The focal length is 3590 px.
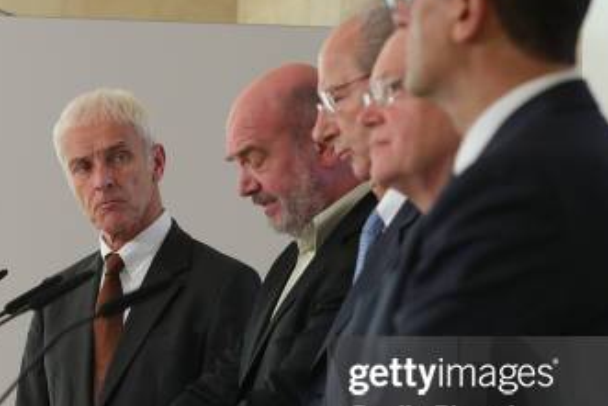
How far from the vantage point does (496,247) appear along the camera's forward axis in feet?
14.1

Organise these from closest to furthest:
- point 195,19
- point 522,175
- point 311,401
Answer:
point 522,175, point 311,401, point 195,19

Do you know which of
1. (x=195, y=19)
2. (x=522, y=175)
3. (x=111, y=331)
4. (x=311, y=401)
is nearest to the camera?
(x=522, y=175)

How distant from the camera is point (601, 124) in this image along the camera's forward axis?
4578 mm

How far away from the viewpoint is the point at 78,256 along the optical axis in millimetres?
10885

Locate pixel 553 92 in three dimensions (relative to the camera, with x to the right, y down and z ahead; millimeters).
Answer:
(317, -140, 4574)

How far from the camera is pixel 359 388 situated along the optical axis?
4.69 metres

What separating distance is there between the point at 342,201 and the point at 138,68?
396cm

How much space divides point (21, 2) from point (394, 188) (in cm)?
1076

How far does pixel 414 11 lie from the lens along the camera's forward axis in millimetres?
4713

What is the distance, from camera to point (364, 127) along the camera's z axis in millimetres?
6593

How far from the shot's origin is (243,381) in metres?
7.52

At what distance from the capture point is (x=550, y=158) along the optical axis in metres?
4.38

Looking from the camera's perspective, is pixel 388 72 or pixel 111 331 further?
pixel 111 331

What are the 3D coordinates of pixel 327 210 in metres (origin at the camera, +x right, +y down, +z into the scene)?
(0.05, 0.02, 7.43)

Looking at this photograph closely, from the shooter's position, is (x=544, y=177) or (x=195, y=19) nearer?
(x=544, y=177)

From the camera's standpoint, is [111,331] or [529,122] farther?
[111,331]

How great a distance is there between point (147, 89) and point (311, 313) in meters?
4.13

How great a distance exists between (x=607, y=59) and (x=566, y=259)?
12.6ft

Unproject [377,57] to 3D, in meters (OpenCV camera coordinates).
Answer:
(0.14, -0.27, 6.65)

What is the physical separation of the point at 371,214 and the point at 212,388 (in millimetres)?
1532

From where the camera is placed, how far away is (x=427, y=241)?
4.46 metres

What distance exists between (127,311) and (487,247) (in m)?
5.24
